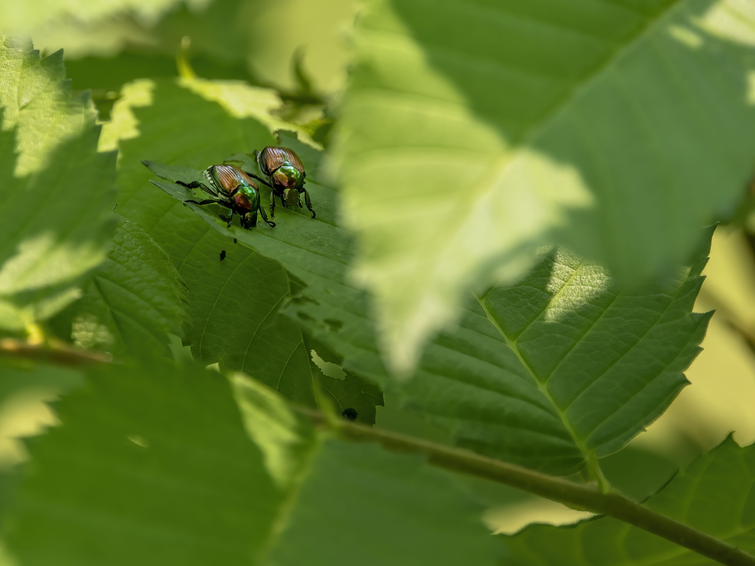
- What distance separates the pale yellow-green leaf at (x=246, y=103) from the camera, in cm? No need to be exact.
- 17 cm
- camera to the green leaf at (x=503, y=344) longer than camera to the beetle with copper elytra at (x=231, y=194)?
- No
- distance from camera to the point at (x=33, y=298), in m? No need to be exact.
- 0.12 m
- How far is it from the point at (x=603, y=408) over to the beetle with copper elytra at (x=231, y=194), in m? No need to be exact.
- 0.07 m
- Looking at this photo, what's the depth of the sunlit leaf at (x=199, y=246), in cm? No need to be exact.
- 14 cm
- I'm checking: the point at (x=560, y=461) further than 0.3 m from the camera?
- No
